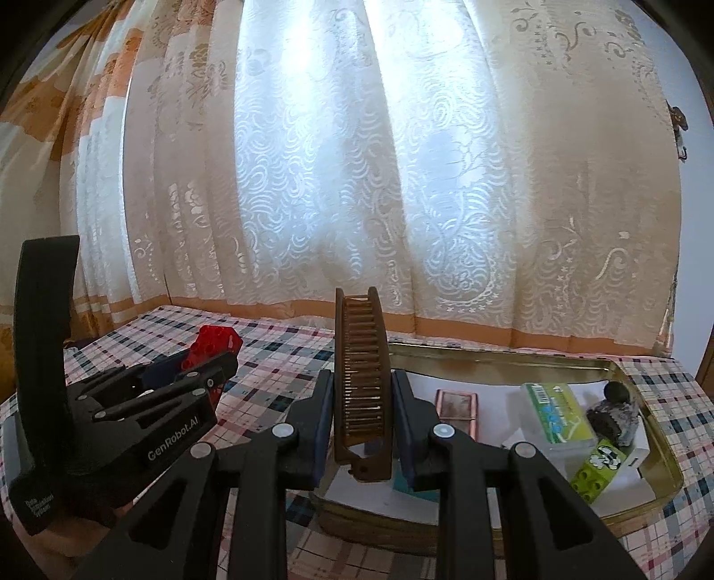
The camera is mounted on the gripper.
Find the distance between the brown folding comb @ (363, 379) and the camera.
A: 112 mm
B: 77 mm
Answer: A
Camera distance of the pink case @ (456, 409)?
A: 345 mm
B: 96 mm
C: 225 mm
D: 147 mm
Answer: C
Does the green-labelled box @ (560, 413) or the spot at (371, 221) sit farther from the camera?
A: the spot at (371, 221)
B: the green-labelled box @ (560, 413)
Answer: A
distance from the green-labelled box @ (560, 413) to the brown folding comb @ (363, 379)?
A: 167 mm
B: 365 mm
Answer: A
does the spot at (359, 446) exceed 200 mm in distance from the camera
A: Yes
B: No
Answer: B
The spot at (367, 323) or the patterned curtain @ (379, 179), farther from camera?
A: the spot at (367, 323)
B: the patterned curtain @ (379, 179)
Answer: B
